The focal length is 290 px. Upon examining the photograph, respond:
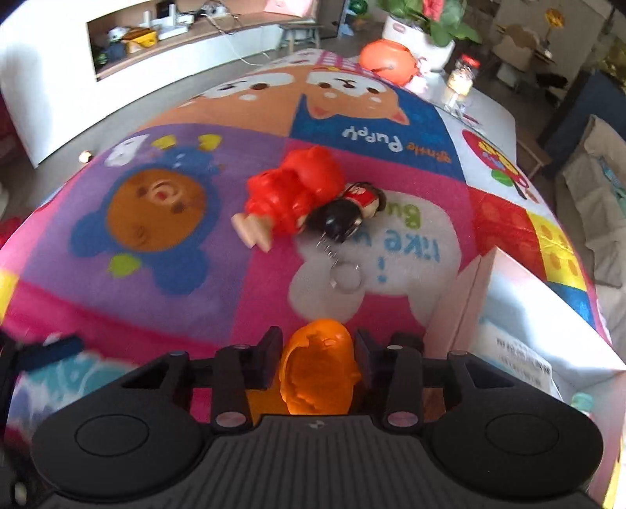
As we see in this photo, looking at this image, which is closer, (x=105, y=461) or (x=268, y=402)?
(x=105, y=461)

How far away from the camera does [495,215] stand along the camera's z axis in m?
0.269

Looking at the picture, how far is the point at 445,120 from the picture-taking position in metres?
0.354

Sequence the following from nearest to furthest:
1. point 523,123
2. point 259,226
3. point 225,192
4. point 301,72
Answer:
point 259,226 < point 225,192 < point 301,72 < point 523,123

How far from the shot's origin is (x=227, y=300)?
18.8cm

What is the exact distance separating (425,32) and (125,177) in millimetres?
967

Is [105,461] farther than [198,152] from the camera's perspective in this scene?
No

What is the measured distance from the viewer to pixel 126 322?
164 mm

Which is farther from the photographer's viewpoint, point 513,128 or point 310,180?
point 513,128

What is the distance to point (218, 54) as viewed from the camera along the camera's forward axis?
1363 mm

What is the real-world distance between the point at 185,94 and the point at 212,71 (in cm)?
32.3

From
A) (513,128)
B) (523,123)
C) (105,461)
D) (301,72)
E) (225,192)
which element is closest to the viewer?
(105,461)

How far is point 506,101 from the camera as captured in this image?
85.90 inches

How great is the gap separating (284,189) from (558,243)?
0.339 m

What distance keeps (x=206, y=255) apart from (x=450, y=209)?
225mm

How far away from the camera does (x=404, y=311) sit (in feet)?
0.671

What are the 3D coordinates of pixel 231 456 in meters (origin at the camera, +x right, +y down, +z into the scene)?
(-0.016, 0.036, 0.045)

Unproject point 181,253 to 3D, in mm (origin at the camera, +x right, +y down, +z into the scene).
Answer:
(-99, -8, 197)

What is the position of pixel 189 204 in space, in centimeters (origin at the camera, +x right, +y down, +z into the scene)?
(-10.3, -4.8, 21.6)

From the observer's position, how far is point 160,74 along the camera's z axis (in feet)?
3.839

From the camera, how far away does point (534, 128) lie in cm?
187.8

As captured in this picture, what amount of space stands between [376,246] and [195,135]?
0.201 meters

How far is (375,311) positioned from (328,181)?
0.099m
